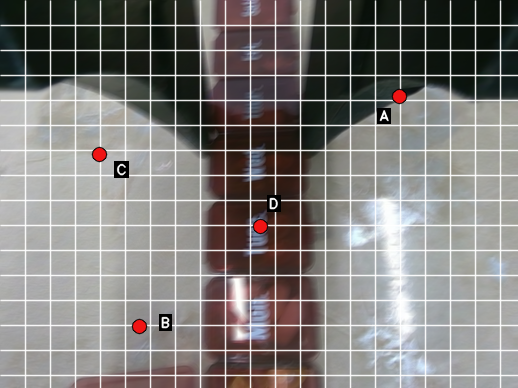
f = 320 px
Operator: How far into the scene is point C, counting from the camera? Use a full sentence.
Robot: The distance between the camera and point C comes out to 17.0cm.
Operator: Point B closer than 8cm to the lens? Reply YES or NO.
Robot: NO
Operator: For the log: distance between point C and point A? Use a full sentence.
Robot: The distance from point C to point A is 15.0cm.
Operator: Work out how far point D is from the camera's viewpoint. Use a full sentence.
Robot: The scene depth at point D is 11.8cm.
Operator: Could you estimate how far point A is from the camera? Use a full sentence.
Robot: The scene depth at point A is 7.6cm.
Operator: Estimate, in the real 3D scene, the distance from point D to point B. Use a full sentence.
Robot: The estimated distance from point B to point D is 7.1cm.
